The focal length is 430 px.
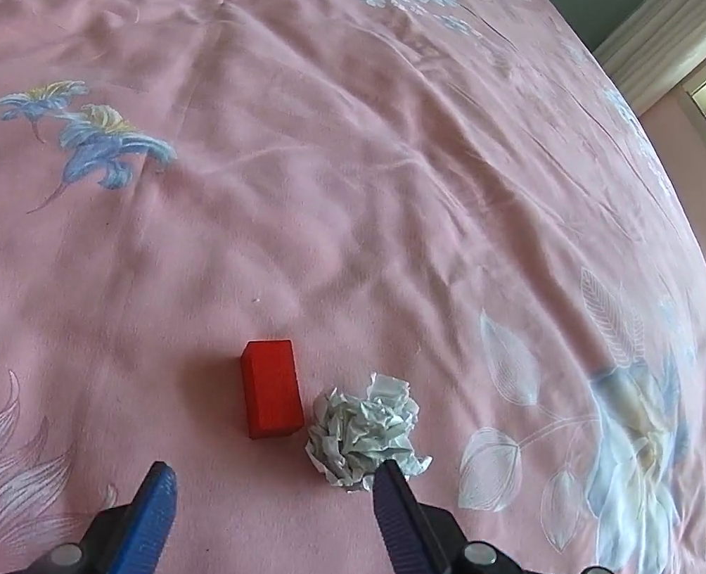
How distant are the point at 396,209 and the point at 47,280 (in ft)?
0.679

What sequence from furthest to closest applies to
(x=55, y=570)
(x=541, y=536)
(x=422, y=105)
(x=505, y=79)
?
(x=505, y=79)
(x=422, y=105)
(x=541, y=536)
(x=55, y=570)

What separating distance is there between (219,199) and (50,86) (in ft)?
0.499

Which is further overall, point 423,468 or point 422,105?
point 422,105

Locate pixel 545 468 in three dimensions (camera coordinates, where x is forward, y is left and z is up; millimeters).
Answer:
(231, -124, -105)

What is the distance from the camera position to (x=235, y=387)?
182 millimetres

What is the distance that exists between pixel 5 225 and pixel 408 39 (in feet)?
1.369

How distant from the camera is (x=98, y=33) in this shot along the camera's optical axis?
25.4 centimetres

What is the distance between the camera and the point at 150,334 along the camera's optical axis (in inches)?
6.93

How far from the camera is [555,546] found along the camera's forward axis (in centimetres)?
20.9

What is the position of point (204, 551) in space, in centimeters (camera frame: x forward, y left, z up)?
(14.1, 5.7, -10.5)

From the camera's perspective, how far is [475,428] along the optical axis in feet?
0.734

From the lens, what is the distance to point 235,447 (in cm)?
16.9

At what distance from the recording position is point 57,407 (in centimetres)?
14.2

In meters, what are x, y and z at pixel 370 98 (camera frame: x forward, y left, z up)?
(0.329, -0.019, 0.155)

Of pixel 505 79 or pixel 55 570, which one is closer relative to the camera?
pixel 55 570

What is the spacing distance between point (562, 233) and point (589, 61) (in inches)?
34.47

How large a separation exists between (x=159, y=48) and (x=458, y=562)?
1.145ft

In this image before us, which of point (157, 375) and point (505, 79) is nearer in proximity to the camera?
point (157, 375)

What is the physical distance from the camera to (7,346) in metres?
0.142

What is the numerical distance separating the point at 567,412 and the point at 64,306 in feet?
1.000

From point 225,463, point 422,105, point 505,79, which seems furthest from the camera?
point 505,79

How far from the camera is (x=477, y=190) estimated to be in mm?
326
